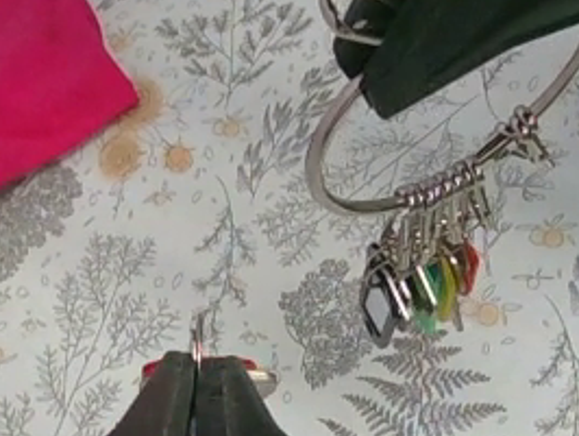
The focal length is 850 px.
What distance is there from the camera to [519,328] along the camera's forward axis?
464 mm

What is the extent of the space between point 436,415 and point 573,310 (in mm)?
93

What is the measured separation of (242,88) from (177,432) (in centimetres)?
46.4

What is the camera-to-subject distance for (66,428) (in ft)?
1.528

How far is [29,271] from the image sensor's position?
0.512 meters

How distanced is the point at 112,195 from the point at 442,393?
233 millimetres

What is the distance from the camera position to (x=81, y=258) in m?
0.512

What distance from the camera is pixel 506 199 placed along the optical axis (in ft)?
1.632

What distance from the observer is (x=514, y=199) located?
1.631 ft

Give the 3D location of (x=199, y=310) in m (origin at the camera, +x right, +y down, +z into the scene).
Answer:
(-0.053, 0.054, 0.488)

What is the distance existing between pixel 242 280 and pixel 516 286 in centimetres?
15.3

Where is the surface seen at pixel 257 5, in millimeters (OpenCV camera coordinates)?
(-22, -142, 580)

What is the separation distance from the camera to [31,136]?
541mm

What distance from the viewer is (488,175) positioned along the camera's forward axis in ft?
1.656

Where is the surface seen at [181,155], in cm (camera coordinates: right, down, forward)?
(-6.9, -3.9, 53.6)

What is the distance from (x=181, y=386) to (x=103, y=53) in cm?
46.9

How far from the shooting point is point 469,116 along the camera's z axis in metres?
0.524
